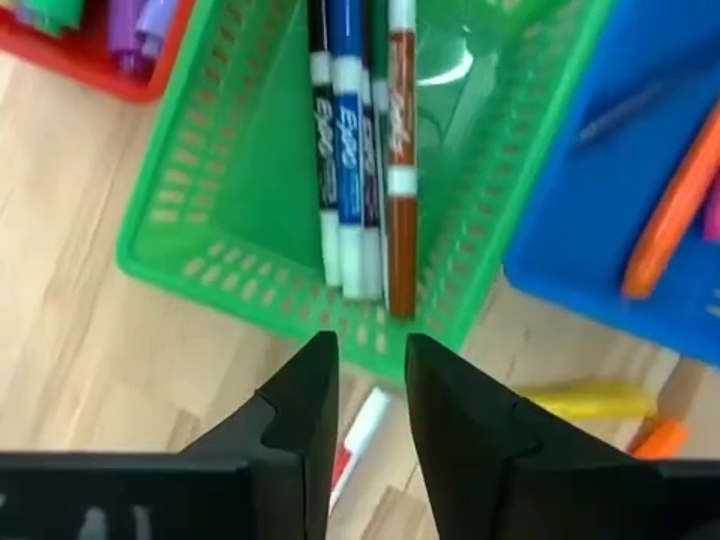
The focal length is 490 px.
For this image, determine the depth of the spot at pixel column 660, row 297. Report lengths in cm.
20.7 centimetres.

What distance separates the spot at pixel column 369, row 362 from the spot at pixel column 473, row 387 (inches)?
3.1 inches.

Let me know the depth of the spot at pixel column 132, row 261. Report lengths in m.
0.147 metres.

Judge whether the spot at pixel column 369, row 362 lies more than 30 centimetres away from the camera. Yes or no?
No.

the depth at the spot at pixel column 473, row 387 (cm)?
7.9 centimetres.

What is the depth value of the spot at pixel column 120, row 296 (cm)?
20.7 centimetres.

